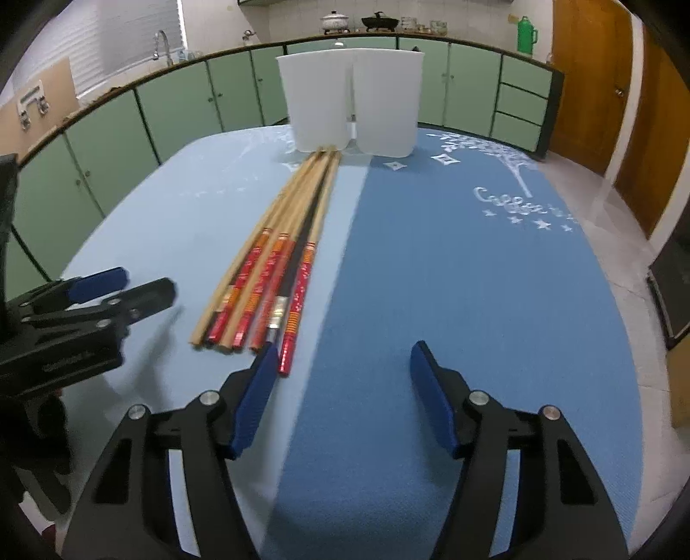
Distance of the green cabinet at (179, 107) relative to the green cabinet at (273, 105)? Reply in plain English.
The actual distance between the green cabinet at (273, 105) and the green cabinet at (179, 107) is close to 35.6 inches.
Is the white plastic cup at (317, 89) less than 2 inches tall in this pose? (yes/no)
no
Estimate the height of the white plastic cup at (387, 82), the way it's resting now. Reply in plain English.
The white plastic cup at (387, 82) rises 4.4 inches from the table.
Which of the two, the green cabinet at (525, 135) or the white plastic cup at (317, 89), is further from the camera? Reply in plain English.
For the green cabinet at (525, 135) versus the white plastic cup at (317, 89), the deeper object is the green cabinet.
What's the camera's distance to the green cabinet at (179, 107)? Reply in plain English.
The scene depth at the green cabinet at (179, 107) is 39.4 inches.
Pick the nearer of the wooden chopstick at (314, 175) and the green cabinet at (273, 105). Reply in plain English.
Comparing the wooden chopstick at (314, 175) and the green cabinet at (273, 105), the smaller distance from the camera belongs to the wooden chopstick.
